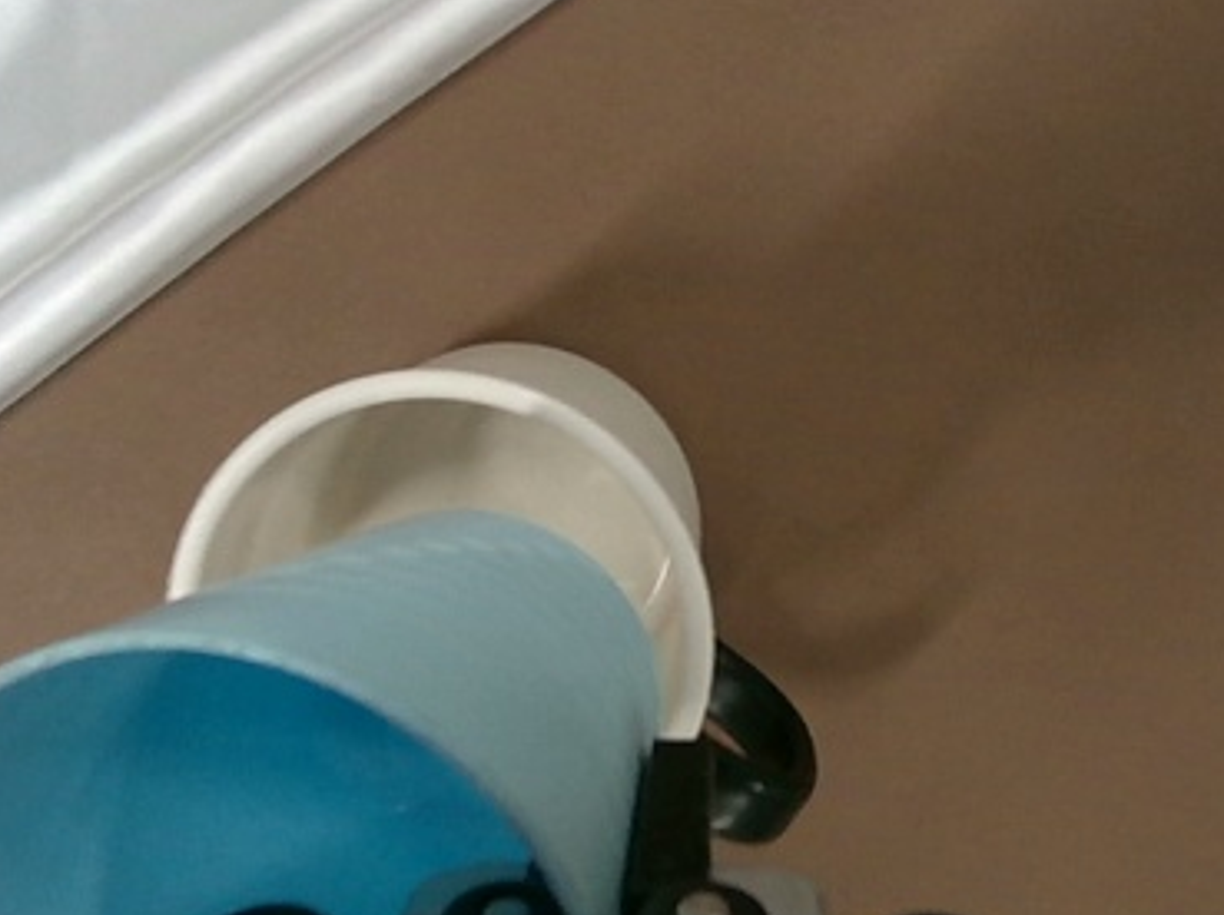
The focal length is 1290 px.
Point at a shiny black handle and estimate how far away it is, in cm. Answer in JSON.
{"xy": [764, 754], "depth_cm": 26.4}
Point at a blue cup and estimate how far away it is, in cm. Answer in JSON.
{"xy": [280, 780], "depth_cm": 17.9}
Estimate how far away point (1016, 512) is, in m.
0.30
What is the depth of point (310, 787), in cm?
18.2
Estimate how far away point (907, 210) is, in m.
0.29
